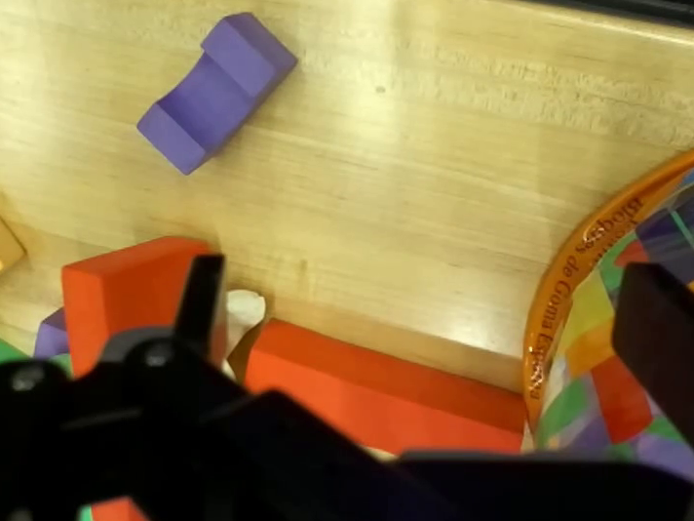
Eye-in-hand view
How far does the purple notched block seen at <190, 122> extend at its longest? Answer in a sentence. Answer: From one end to the other, the purple notched block seen at <190, 122> is roughly 3.2in.
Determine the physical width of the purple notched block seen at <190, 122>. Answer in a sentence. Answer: Width-wise, the purple notched block seen at <190, 122> comes in at 1.5in.
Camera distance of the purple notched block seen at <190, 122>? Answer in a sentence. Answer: In this image, the depth of the purple notched block seen at <190, 122> is roughly 14.3in.
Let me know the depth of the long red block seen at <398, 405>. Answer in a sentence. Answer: The picture puts the long red block seen at <398, 405> at a depth of 15.0in.
